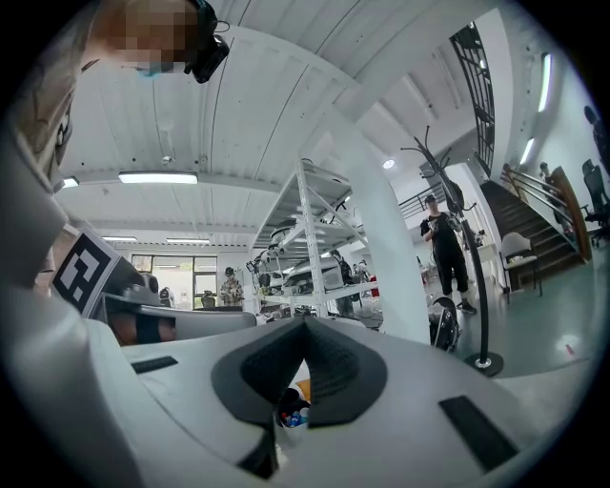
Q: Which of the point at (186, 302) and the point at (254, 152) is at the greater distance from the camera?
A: The point at (186, 302).
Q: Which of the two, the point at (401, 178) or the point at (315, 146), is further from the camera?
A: The point at (401, 178).
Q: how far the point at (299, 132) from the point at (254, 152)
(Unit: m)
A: 0.63 metres.
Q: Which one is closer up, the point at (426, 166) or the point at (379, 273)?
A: The point at (379, 273).
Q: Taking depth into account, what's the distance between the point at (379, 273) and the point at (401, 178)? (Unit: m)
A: 6.33 metres.
